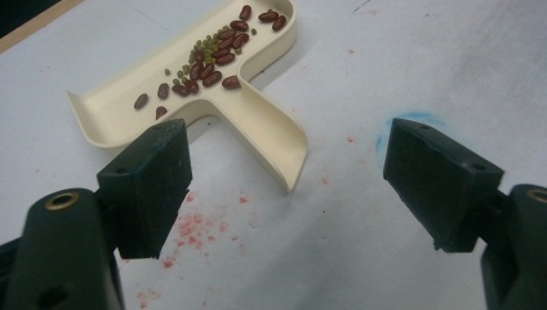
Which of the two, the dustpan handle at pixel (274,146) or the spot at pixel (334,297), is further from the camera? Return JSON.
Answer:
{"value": "dustpan handle at pixel (274,146)"}
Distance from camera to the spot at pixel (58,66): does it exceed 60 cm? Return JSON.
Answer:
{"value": false}
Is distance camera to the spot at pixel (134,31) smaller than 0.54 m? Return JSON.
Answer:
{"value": true}
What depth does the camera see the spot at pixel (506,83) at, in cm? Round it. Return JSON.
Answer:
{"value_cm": 16}
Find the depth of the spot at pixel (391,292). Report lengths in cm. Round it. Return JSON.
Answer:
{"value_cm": 12}
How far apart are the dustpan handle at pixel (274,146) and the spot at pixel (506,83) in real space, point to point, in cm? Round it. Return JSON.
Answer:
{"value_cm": 14}
